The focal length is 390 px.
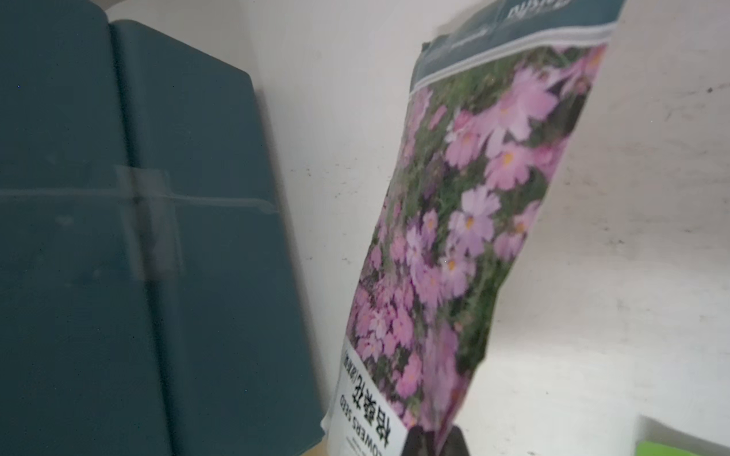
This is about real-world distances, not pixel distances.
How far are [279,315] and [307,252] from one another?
0.04 meters

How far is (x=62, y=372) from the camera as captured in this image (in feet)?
0.47

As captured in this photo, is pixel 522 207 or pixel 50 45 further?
pixel 50 45

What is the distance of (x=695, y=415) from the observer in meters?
0.12

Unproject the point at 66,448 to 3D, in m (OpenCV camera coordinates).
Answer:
(-0.092, 0.065, 0.138)

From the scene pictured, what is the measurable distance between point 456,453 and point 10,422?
0.13 meters

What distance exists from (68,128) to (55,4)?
0.05 m

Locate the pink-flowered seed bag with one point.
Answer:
[473,217]

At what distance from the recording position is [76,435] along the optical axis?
0.14 metres

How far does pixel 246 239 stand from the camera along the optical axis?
0.21 meters

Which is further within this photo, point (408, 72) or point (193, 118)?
point (193, 118)

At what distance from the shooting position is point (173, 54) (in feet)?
0.70

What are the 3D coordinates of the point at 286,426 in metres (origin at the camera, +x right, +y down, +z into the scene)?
(-0.035, 0.087, 0.190)

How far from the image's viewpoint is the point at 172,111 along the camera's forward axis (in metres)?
0.20

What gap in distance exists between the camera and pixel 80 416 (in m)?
0.14

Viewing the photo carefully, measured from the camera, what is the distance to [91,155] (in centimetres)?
17.2

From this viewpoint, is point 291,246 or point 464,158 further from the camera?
point 291,246

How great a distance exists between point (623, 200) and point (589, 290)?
3.4cm
